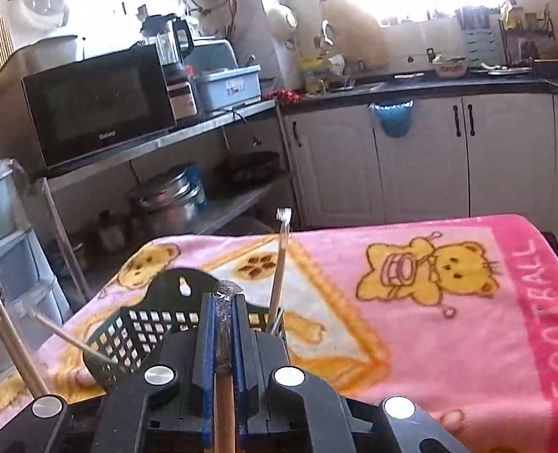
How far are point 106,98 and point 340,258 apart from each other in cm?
71.5

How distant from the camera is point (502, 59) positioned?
4.690ft

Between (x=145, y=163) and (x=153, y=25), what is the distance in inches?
23.04

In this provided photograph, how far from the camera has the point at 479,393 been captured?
0.907 feet

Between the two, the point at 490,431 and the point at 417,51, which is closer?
the point at 490,431

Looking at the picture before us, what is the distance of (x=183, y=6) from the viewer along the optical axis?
1554 millimetres

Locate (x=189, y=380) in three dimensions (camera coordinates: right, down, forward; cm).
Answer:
(-2.1, 3.8, 8.1)

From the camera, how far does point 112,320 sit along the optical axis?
12.53 inches

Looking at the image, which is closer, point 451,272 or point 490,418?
point 490,418

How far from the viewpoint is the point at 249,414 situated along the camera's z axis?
0.236 ft

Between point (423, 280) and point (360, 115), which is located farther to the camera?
point (360, 115)

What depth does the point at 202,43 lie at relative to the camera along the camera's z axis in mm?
1437

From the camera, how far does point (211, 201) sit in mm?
1452

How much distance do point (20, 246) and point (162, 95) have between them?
1.836 ft

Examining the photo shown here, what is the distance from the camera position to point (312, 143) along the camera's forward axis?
164.2 cm

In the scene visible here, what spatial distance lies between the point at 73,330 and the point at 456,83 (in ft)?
4.859

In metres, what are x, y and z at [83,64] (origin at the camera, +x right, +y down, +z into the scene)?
(-0.493, -0.424, 0.756)

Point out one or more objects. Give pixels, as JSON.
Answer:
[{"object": "chopstick", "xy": [224, 446]}]
